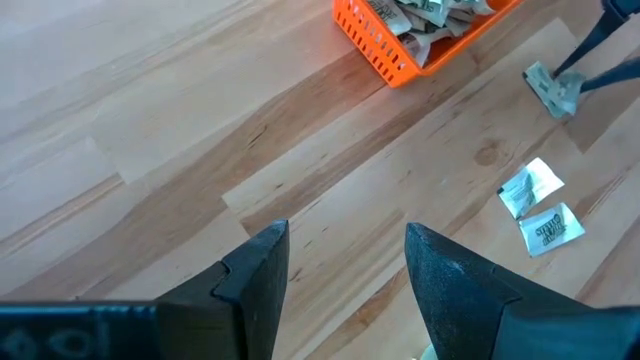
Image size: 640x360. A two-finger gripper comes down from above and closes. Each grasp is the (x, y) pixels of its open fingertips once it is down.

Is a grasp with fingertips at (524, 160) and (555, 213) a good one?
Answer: No

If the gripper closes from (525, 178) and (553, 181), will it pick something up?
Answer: Yes

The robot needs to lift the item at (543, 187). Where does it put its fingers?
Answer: [[514, 182], [563, 191]]

